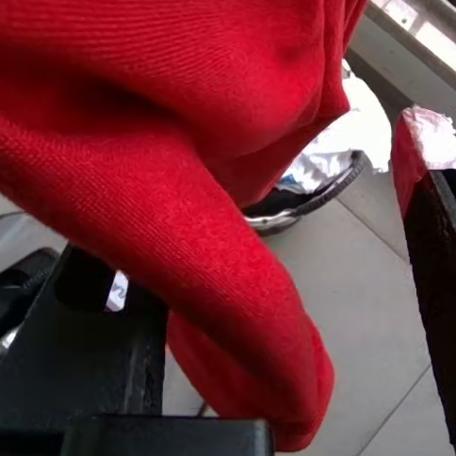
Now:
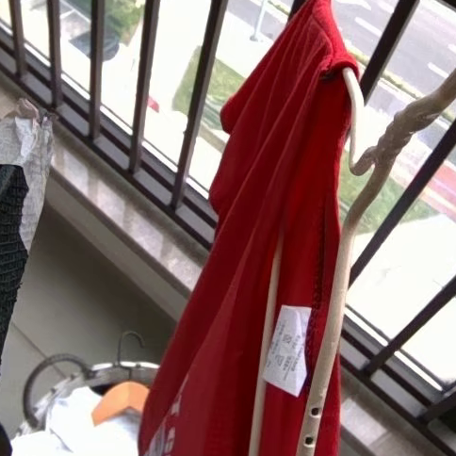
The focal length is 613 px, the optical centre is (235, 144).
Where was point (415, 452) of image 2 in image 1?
out of view
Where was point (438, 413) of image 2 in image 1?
out of view
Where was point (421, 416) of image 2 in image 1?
out of view
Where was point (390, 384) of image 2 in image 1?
out of view
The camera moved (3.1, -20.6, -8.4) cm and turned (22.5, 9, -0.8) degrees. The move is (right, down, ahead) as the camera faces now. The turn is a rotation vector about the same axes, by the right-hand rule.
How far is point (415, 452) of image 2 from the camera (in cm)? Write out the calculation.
Match in image 1: out of view, so can't triangulate
Depth by eye ≈ 113.0 cm
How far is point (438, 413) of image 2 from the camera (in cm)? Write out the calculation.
Match in image 1: out of view, so can't triangulate
Depth by eye ≈ 111.2 cm
